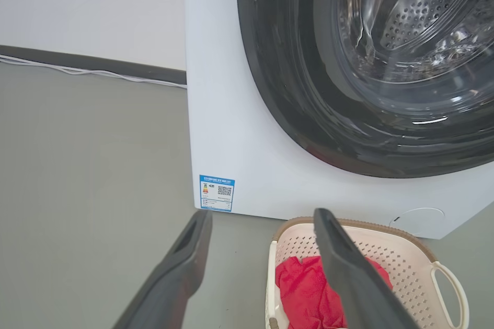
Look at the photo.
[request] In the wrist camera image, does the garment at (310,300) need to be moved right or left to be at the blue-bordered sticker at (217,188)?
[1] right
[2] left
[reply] [2]
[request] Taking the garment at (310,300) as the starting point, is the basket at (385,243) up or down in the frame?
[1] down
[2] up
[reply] [2]
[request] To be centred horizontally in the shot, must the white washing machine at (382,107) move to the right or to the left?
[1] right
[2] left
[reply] [2]
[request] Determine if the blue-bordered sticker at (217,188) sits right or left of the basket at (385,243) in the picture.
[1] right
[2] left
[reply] [2]
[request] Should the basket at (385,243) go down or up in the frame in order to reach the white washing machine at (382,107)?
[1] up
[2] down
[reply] [1]
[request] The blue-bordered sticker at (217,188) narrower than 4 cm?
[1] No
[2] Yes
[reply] [1]
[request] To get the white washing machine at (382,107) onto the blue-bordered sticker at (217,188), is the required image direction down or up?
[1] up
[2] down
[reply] [2]
